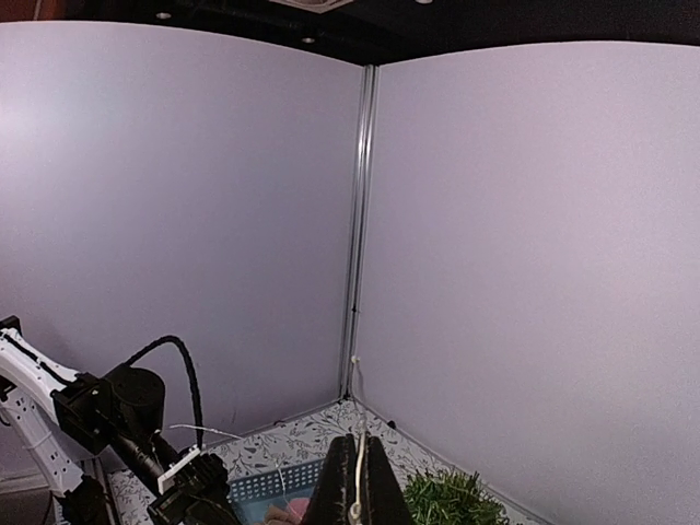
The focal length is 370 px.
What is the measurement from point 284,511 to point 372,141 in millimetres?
873

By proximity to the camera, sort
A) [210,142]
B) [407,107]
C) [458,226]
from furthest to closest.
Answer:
[407,107] > [458,226] > [210,142]

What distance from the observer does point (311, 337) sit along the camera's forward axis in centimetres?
98.8

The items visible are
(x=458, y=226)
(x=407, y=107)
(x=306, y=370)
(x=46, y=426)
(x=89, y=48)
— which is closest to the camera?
(x=46, y=426)

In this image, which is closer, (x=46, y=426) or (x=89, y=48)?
(x=46, y=426)

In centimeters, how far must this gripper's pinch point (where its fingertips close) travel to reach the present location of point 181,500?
30.5

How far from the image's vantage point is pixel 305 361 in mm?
997

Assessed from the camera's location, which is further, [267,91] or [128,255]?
[267,91]

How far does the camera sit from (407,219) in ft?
2.847

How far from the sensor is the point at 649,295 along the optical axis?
0.468 meters

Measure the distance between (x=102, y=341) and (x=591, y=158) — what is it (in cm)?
98.3

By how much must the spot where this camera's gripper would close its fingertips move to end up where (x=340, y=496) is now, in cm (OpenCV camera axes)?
(-0.4, -0.5, -2.8)

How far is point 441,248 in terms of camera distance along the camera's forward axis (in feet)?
2.626

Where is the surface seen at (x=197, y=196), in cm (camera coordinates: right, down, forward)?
(-31.4, -13.1, 70.8)

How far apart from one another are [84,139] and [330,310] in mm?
733

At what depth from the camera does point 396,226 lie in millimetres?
897

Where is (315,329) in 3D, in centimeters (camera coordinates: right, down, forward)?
(-9.8, 18.6, 99.2)

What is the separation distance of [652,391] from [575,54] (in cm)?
59.8

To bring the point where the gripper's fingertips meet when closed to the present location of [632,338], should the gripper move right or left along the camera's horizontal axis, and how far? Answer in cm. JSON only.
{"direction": "right", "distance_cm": 46.9}

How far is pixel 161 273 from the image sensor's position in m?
0.695

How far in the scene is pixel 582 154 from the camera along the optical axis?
537 millimetres

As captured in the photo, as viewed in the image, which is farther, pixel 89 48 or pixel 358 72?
pixel 358 72

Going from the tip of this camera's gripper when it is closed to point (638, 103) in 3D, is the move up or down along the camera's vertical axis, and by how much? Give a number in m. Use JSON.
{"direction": "up", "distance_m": 0.307}

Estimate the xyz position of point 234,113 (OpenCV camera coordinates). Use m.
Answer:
(-0.245, -0.308, 0.713)

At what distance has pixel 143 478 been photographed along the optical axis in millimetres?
306

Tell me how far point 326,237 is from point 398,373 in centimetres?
39.7

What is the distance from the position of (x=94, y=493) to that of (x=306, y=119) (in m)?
0.887
